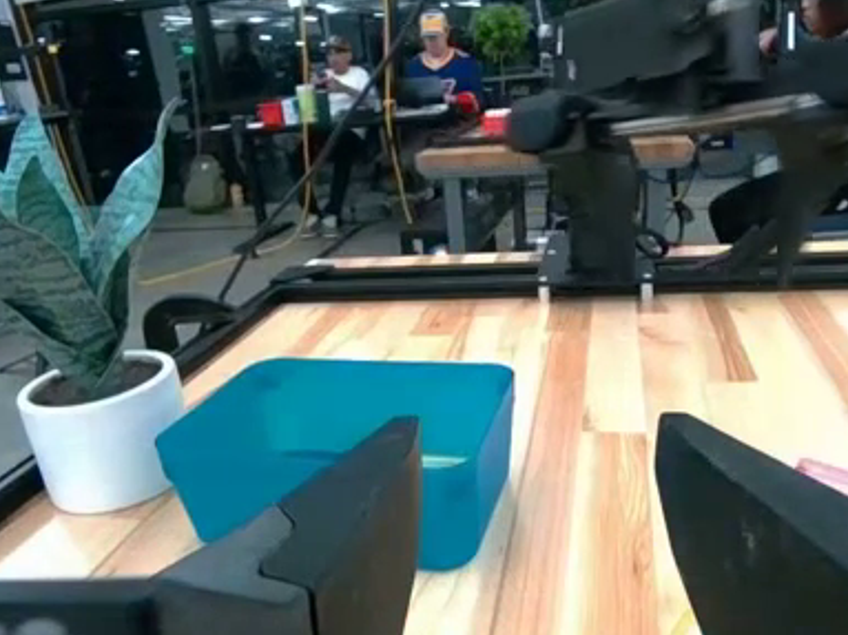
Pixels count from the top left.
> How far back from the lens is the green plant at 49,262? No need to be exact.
39 cm
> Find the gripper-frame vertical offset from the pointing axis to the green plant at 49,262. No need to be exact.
Down by 5 cm
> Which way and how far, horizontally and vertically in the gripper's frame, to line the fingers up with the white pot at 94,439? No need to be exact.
Left by 25 cm and down by 16 cm
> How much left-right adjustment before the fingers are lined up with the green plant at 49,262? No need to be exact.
Left by 25 cm
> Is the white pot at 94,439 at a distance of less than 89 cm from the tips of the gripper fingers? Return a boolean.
True
